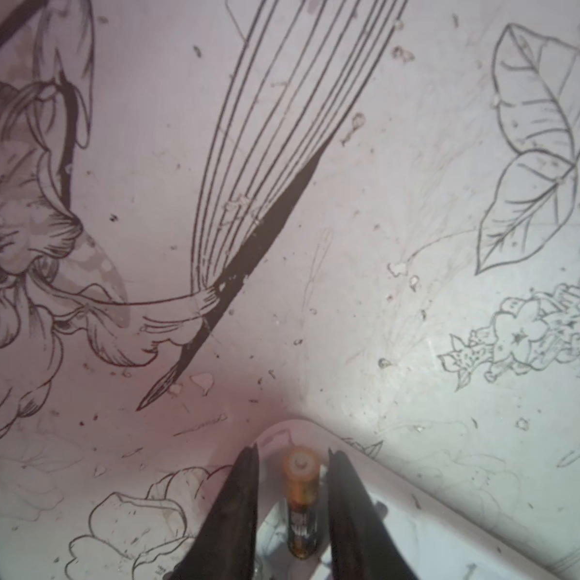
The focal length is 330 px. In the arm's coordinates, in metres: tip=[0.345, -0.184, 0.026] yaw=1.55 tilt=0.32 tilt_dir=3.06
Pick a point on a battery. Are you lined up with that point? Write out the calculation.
Battery: at (301, 460)
Going straight down, the gripper lands at: (287, 445)
Offset right in the image ≈ 0.003 m
Offset up in the image ≈ 0.006 m, after correcting for the viewing angle (in raw pixels, the point is below the landing spot)
Image right, in the arm's axes = (cos(yaw), sin(yaw)) = (cos(1.55), sin(1.55)) = (0.021, 1.000)
Image up, in the arm's axes = (-sin(yaw), cos(yaw)) = (-1.000, 0.021)
Move = offset right × image right + offset up × image up = 0.003 × (0.021, 1.000) + 0.006 × (-1.000, 0.021) = (-0.006, 0.003) m
Target = tip + move = (0.345, -0.184) + (-0.006, 0.003) = (0.339, -0.181) m
Distance to move = √((-0.006)² + 0.003²) = 0.007 m
Lined up (within 0.02 m)? 0.007 < 0.02, so yes
